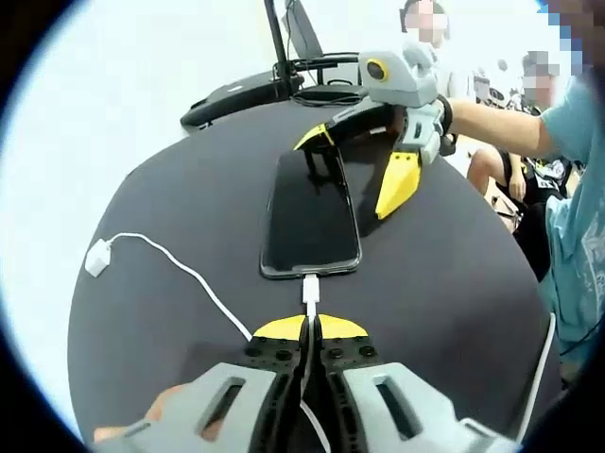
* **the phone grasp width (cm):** 8
